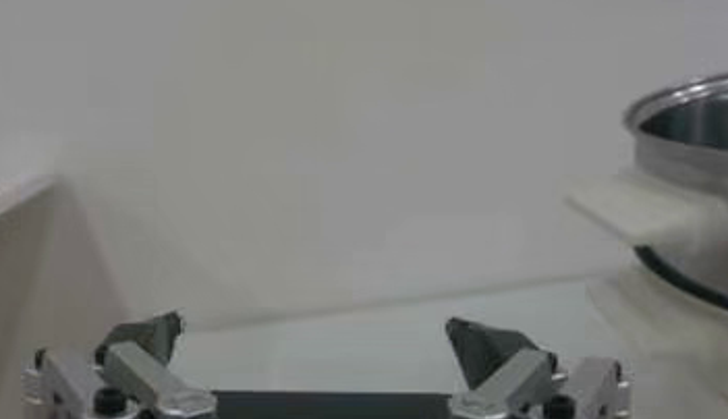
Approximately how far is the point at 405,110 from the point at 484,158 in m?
0.092

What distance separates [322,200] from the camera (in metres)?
0.705

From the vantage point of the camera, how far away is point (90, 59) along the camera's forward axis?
66.6 centimetres

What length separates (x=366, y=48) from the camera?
0.665 meters

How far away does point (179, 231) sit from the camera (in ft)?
2.346

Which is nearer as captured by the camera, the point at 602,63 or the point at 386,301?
the point at 602,63

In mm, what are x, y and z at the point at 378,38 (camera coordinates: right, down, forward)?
(13, -167, 662)

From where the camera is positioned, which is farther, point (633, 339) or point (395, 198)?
point (395, 198)

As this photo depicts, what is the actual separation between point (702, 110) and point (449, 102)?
0.868 feet

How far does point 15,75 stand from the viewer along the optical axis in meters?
0.670

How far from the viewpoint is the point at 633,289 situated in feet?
1.270

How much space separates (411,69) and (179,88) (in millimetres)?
234

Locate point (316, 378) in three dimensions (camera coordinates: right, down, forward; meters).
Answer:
(-0.044, 0.149, 0.616)

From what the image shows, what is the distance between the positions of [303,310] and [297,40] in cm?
28.4

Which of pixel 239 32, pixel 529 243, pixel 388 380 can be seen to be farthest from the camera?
pixel 529 243

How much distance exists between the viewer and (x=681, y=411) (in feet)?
1.333

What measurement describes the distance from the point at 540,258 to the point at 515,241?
3.0cm

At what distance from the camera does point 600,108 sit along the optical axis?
2.229ft

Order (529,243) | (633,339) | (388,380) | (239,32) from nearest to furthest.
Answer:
1. (633,339)
2. (388,380)
3. (239,32)
4. (529,243)

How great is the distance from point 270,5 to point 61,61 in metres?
0.226

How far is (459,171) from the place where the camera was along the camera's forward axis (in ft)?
2.286

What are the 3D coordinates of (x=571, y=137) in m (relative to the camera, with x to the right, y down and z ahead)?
(0.200, -0.071, 0.687)

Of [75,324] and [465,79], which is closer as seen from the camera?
[465,79]
